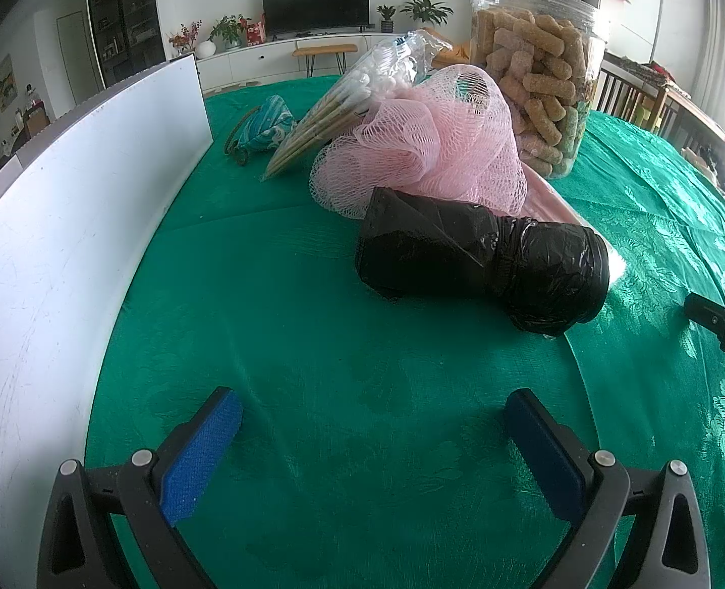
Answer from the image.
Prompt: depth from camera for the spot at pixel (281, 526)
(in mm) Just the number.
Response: 83

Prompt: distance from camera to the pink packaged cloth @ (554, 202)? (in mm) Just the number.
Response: 162

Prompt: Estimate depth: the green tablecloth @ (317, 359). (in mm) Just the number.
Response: 124

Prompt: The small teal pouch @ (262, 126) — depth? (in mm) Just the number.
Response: 215

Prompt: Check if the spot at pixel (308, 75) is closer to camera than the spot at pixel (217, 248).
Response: No.

